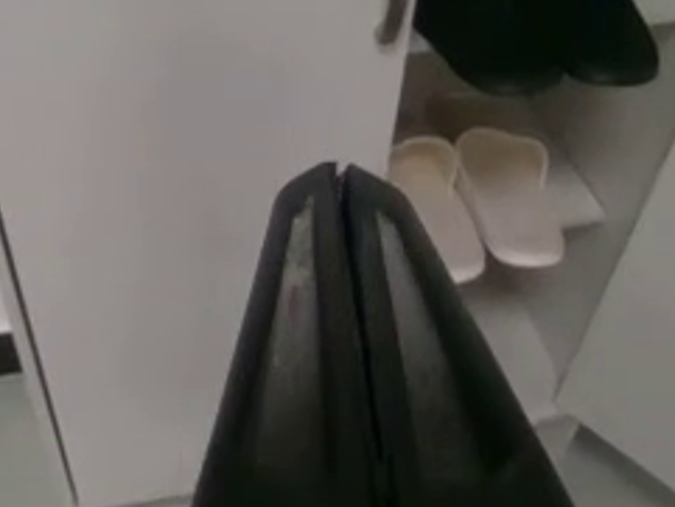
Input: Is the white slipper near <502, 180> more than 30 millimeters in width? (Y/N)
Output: Y
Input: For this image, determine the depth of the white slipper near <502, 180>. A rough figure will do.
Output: Depth: 92 centimeters.
